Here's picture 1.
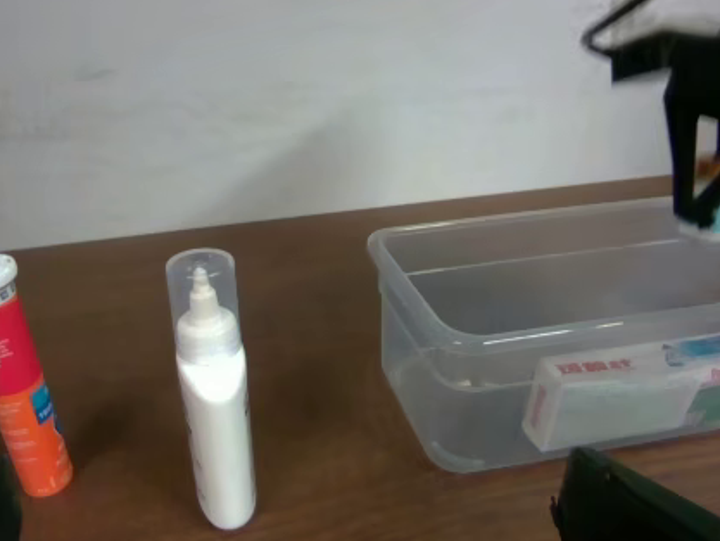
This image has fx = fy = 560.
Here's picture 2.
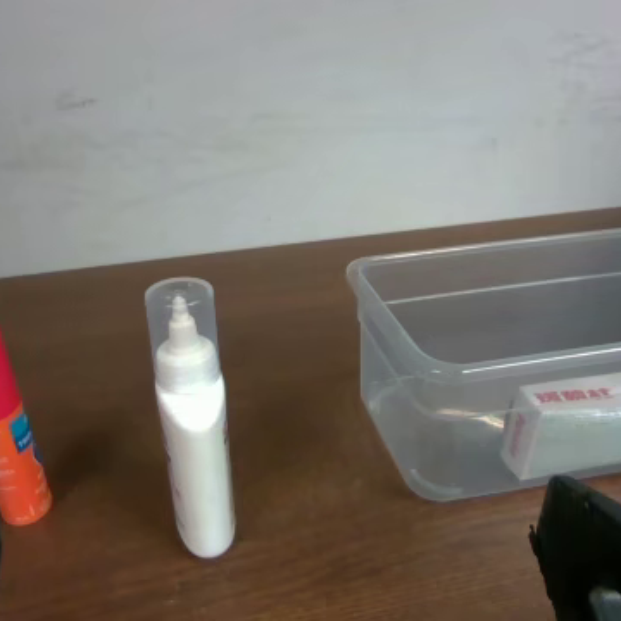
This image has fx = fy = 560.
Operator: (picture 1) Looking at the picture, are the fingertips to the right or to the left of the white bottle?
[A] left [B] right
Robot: [B]
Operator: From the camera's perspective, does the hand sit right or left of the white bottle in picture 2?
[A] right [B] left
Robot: [A]
